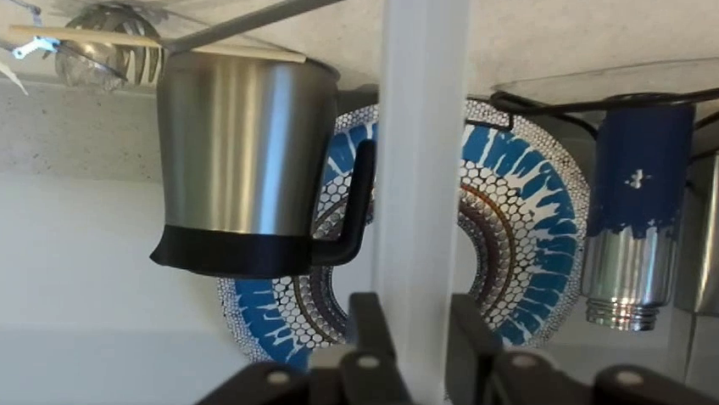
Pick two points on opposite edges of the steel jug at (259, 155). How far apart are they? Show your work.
Physical span ~ 17.0 cm
Opposite edges: (255, 278), (263, 55)
Span in pixels = sqrt((263 - 255)**2 + (278 - 55)**2) = 223 px
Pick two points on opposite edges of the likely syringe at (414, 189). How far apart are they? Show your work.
Physical span ~ 2.1 cm
Opposite edges: (375, 188), (457, 192)
Span in pixels = sqrt((457 - 375)**2 + (192 - 188)**2) = 82 px
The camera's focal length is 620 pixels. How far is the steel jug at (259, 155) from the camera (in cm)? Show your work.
Depth = focal length * physical span / span in pixels = 620 * 17.0 / 223 = 47.3 cm
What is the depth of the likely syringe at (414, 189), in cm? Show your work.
Depth = focal length * physical span / span in pixels = 620 * 2.1 / 82 = 15.9 cm
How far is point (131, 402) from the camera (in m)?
0.74
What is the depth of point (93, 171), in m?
0.70
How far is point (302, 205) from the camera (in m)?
0.51
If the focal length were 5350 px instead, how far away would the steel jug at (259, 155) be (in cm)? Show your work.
Depth = focal length * physical span / span in pixels = 5350 * 17.0 / 223 = 407.8 cm
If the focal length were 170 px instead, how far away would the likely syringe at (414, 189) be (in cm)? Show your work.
Depth = focal length * physical span / span in pixels = 170 * 2.1 / 82 = 4.4 cm
